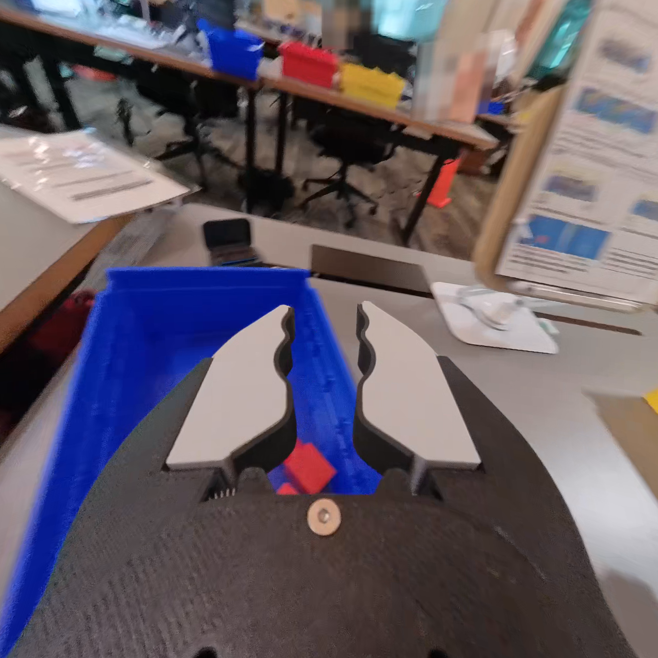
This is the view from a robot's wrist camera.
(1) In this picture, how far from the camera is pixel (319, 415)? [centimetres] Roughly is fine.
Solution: Approximately 31 cm.
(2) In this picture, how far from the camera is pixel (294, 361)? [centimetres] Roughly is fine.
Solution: Approximately 38 cm.
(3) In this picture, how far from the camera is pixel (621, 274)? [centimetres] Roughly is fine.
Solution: Approximately 39 cm.
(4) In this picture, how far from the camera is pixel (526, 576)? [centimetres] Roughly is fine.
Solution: Approximately 4 cm.
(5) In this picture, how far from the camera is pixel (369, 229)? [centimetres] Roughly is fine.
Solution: Approximately 217 cm.
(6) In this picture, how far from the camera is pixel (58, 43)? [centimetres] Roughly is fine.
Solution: Approximately 119 cm.
